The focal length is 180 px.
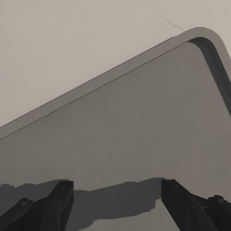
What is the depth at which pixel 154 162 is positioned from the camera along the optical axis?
13.3 centimetres

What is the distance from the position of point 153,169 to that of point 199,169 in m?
0.04

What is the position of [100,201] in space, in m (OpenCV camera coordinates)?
(-0.011, 0.063, 0.132)

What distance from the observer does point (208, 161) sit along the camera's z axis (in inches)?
5.38

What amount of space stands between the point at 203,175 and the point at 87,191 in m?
0.09

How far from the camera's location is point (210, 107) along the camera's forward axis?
0.13 metres

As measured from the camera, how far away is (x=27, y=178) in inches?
4.94

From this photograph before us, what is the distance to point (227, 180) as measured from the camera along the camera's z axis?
139 mm

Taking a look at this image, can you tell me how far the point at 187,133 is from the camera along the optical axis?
0.13m

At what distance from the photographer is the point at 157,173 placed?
5.27 inches

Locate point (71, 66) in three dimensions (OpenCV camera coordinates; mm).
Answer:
(-30, -34, 124)

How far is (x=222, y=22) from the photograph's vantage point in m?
0.13

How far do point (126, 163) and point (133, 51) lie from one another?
0.260ft

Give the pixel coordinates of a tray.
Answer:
[125,145]

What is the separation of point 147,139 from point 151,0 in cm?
9.6
